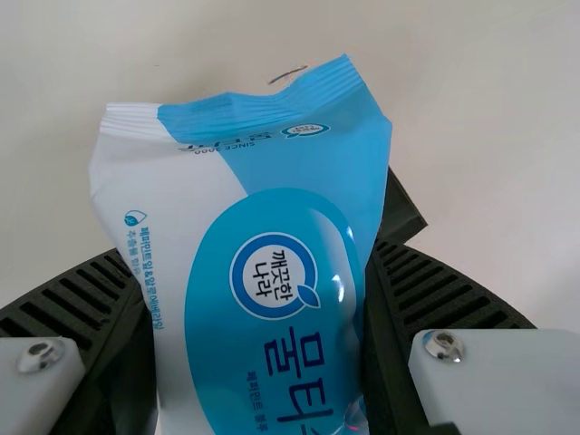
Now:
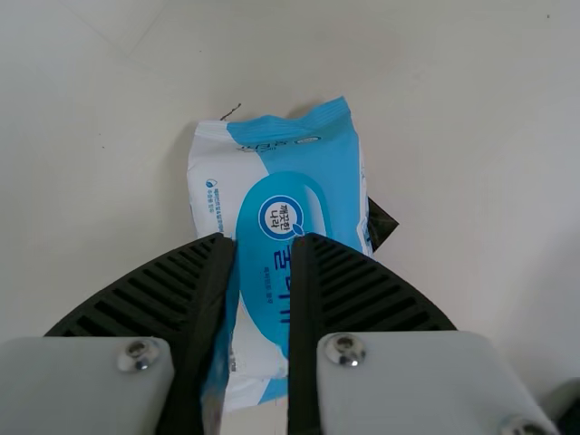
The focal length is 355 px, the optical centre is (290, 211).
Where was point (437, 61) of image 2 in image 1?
[493, 80]
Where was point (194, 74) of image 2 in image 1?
[270, 18]
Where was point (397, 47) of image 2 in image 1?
[463, 57]
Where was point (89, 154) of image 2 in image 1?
[135, 61]
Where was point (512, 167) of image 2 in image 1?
[535, 194]
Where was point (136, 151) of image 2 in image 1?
[188, 74]
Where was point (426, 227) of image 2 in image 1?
[450, 229]
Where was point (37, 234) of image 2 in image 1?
[48, 128]
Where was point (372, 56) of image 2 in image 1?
[439, 57]
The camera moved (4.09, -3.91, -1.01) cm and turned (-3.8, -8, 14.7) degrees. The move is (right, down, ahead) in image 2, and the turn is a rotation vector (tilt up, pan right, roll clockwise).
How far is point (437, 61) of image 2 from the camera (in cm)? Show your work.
Match in image 1: (493, 80)
Lens distortion: small
Without the rotation = (493, 80) rotated by (3.8, 8, -14.7) degrees = (523, -22)
Disparity in x = 523 - 437 = 86 px
Pixels from centre = 523 - 290 = 233 px
Depth = (focal length * move right - pixels from centre * move ahead) / disparity = (355 * 4.09 - 233 * (-1.01)) / 86 = (1451.95 - (-235.33)) / 86 = 1687.28 / 86 = 19.6 cm
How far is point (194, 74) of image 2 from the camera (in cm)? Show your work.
Match in image 1: (270, 18)
Lens distortion: small
Without the rotation = (270, 18) rotated by (3.8, 8, -14.7) degrees = (266, -6)
Disparity in y = -6 - 74 = -80 px
Pixels from centre = -6 - 211 = -217 px
Depth = (focal length * move down - pixels from centre * move ahead) / disparity = (355 * (-3.91) - (-217) * (-1.01)) / (-80) = (-1388.05 - 219.17) / (-80) = -1607.22 / (-80) = 20.1 cm
